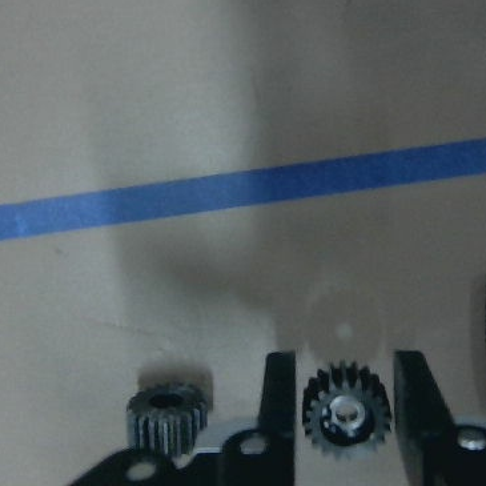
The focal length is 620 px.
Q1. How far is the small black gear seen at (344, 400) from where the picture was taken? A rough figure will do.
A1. The depth at the small black gear seen at (344, 400) is 15 cm.

